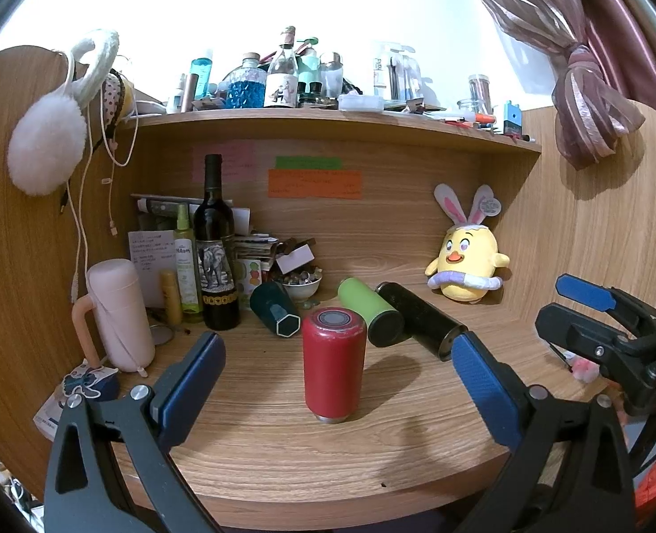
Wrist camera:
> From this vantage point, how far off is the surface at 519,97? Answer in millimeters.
460 millimeters
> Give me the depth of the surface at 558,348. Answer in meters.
0.36 meters
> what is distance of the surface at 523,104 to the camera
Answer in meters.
0.45 meters
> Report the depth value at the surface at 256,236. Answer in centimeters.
53 centimeters
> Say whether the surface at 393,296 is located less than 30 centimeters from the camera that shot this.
no
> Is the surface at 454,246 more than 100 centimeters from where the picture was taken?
no
